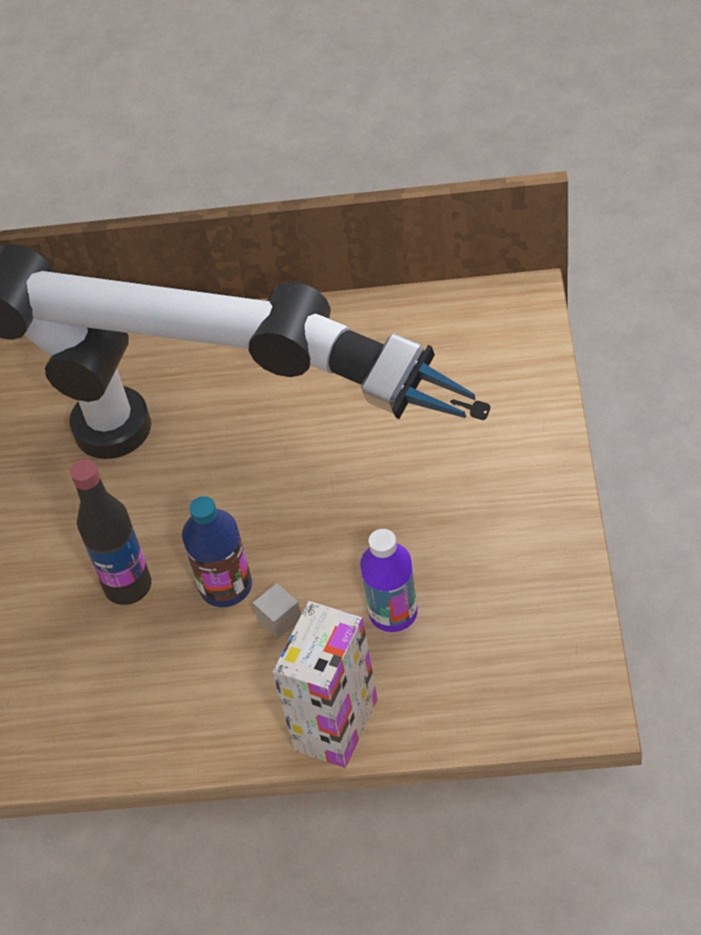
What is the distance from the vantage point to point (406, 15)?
3.647 meters

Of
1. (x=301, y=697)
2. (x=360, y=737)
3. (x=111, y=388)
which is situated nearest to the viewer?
(x=301, y=697)

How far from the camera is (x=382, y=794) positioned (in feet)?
8.115

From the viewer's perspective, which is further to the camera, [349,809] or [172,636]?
[349,809]

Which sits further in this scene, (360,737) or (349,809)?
(349,809)

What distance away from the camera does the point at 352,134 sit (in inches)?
134.50

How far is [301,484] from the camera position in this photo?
2032mm

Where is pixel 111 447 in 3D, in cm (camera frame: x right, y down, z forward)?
(-30.7, -2.5, 206.8)

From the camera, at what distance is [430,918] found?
7.696 feet

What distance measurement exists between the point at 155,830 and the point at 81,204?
144.9 cm

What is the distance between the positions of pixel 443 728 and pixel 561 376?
1.753 ft

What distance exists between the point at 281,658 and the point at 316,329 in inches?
17.00

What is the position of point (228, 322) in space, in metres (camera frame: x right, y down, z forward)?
(-0.145, -0.173, 1.915)

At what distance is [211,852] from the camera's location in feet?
8.021

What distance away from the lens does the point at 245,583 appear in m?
1.919

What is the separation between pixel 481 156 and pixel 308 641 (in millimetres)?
1873

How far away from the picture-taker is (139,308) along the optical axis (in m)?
1.915
